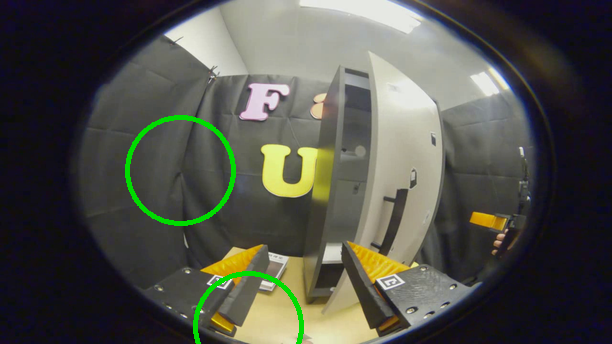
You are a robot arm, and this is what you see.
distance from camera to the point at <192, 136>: 74.9 cm
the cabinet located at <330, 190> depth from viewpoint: 32.3 cm
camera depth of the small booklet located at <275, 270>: 52.6 cm
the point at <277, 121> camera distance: 86.6 cm
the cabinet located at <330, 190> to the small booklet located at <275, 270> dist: 50.6 cm
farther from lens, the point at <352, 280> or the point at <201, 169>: the point at <201, 169>
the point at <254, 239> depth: 80.0 cm
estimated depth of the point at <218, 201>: 77.1 cm
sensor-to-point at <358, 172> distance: 63.8 cm
